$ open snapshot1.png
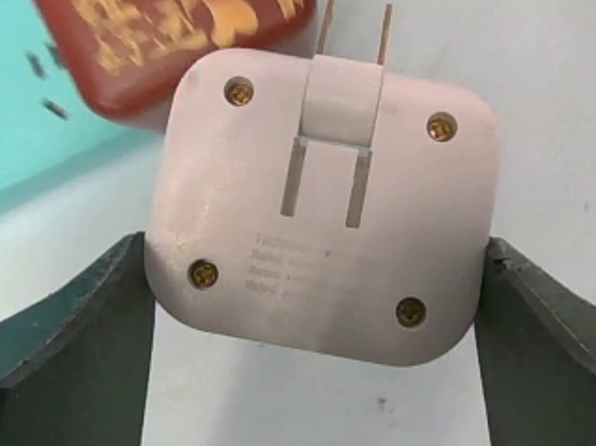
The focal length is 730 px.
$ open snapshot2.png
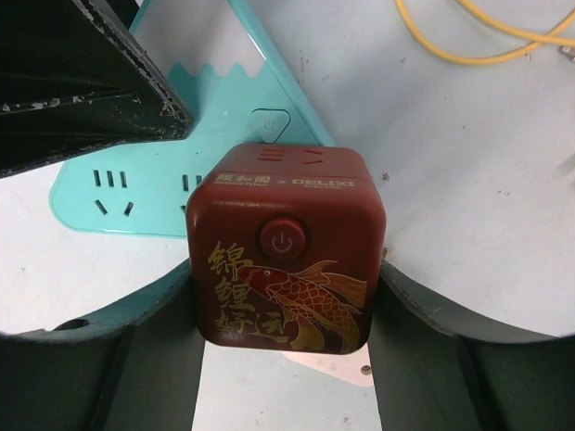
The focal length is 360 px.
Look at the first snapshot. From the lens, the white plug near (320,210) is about 0.137 m away.
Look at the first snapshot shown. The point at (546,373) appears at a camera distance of 0.099 m.
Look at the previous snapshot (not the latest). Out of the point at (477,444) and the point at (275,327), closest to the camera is the point at (275,327).
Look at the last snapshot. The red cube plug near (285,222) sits 0.098 m from the camera.
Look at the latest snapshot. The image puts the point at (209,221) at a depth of 0.100 m.
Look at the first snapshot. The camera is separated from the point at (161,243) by 0.138 m.
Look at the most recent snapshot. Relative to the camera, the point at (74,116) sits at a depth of 0.110 m.
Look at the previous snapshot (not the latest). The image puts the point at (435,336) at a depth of 0.136 m.
